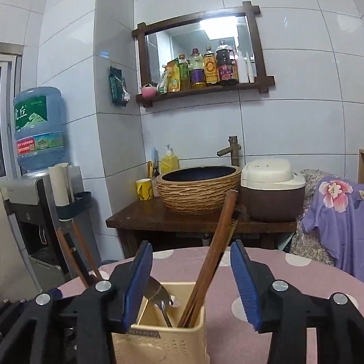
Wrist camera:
The caddy at pixel (x=167, y=354) is at a depth of 0.171 meters.
From the viewpoint of this photo, pixel (x=154, y=139) is 1.253 meters away.
The direct distance between the caddy at pixel (x=167, y=354) and the spoon at pixel (x=157, y=296) works out to 0.070 meters.
In camera coordinates, the spoon at pixel (x=157, y=296) has a depth of 0.208 meters.
In camera coordinates, pixel (x=143, y=85) has a depth of 1.168 meters.
Between pixel (x=89, y=281) and pixel (x=189, y=14), the one lying at greater depth is pixel (x=189, y=14).
Looking through the camera, pixel (x=262, y=255) is about 0.499 meters away.
The Euclidean distance from pixel (x=262, y=255) to pixel (x=299, y=80) measures 0.940 meters.
